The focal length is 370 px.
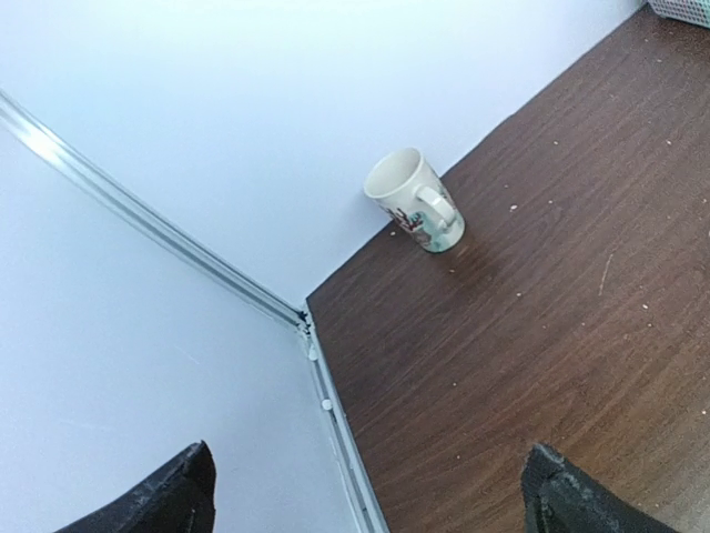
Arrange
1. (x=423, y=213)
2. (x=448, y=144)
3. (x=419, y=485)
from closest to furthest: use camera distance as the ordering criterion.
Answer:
1. (x=419, y=485)
2. (x=423, y=213)
3. (x=448, y=144)

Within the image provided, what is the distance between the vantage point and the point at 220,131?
0.486 m

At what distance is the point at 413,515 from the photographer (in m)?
0.349

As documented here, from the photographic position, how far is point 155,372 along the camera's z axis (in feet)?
1.139

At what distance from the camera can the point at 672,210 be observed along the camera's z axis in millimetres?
330

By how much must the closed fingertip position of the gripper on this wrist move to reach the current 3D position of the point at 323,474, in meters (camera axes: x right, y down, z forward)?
(-0.055, 0.203, 0.347)

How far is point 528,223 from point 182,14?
1.789 ft

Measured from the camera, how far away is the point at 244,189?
54.8 centimetres

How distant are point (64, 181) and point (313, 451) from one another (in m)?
0.514

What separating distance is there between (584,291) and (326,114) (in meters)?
0.424

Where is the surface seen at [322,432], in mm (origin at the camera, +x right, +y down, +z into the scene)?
(-62, 226, 513)

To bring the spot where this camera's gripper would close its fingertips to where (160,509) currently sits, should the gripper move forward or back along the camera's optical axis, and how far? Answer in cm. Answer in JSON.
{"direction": "back", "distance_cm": 2.9}

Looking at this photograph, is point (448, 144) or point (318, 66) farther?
point (448, 144)

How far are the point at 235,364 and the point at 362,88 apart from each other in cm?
43.6

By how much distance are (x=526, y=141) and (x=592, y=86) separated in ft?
0.578

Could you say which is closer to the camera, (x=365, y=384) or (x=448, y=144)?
(x=365, y=384)

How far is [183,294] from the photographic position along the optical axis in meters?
0.487

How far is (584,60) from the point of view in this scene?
55.1 centimetres

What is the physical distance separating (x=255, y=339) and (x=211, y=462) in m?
0.483

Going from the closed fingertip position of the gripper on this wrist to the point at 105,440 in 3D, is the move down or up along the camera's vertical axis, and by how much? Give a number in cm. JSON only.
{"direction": "down", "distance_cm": 8.3}

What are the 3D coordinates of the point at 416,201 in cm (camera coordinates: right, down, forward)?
(6.5, -9.4, 45.4)

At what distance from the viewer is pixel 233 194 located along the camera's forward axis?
1.793 ft

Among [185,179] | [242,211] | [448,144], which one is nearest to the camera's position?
[185,179]

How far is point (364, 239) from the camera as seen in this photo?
26.12 inches

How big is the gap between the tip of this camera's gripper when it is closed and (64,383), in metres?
0.300

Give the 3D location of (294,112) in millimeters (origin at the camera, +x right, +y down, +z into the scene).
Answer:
(-102, -241, 504)

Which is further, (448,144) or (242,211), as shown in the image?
(448,144)
